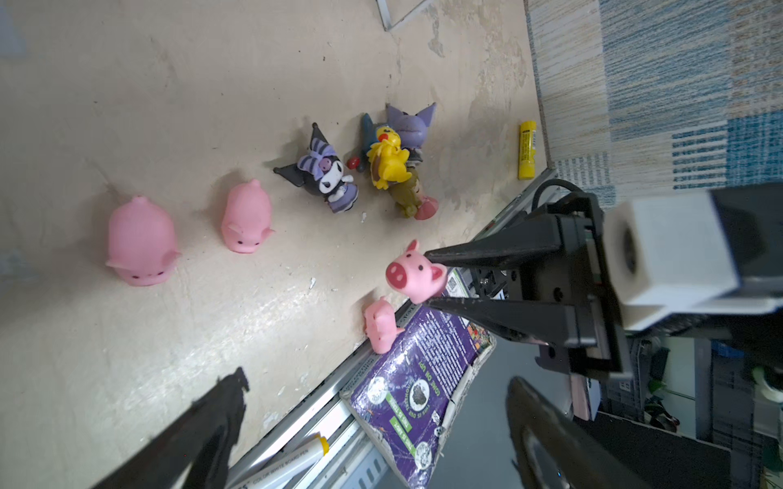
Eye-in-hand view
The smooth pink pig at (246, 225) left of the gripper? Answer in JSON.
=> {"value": true}
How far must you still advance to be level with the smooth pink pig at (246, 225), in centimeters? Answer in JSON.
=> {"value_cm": 11.0}
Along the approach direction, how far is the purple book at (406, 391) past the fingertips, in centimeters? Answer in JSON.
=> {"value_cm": 12.6}
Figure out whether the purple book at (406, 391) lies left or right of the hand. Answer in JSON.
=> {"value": "right"}
